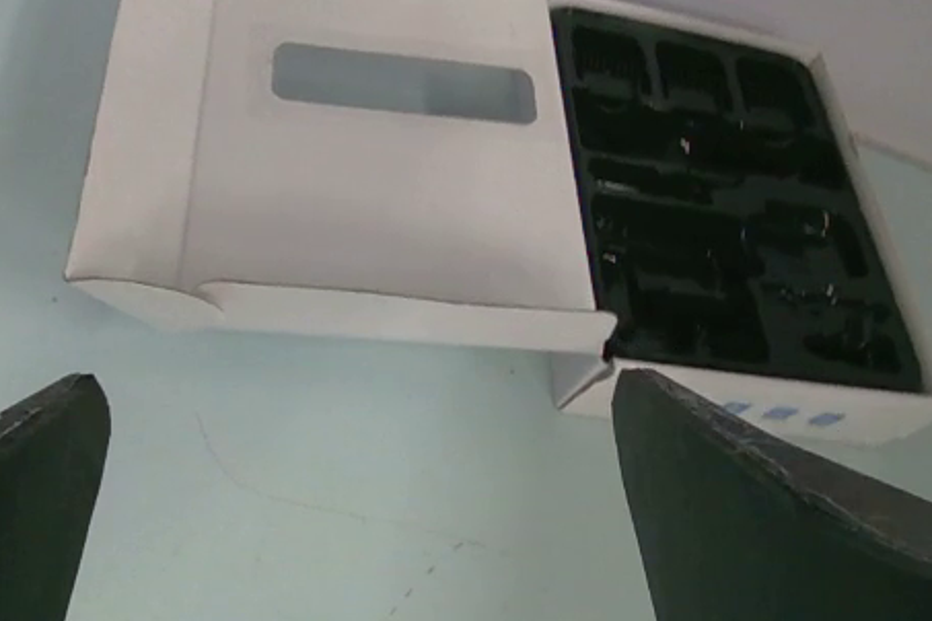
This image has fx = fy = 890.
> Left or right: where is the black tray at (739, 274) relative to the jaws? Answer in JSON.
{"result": "right"}
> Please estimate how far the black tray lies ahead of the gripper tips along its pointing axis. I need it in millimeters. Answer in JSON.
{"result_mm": 240}
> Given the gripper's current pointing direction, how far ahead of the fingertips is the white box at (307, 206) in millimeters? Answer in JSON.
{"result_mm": 240}
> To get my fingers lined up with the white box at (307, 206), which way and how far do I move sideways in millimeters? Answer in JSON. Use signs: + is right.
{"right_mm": -28}
